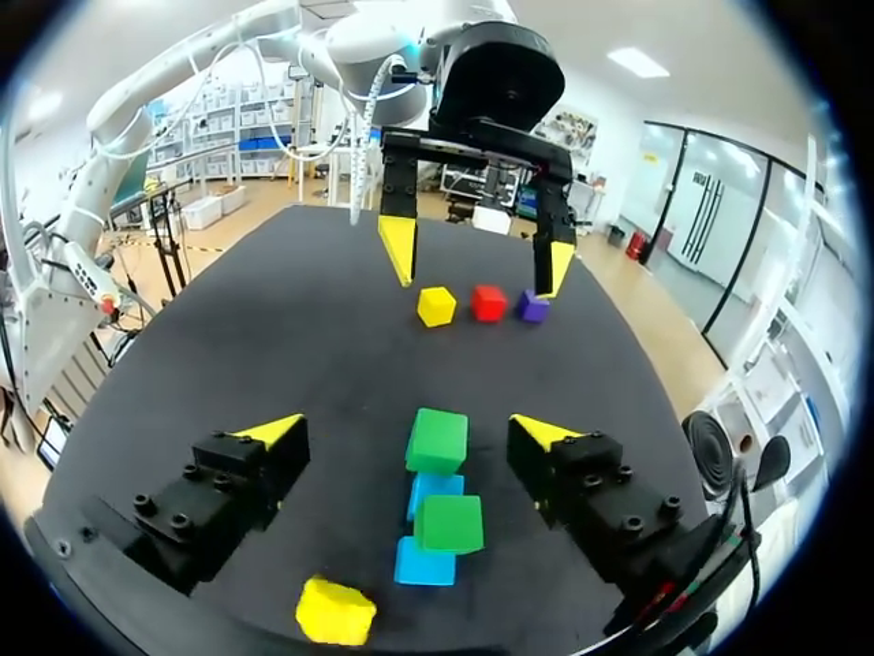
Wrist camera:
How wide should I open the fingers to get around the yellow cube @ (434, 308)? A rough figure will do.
Roughly 4 cm

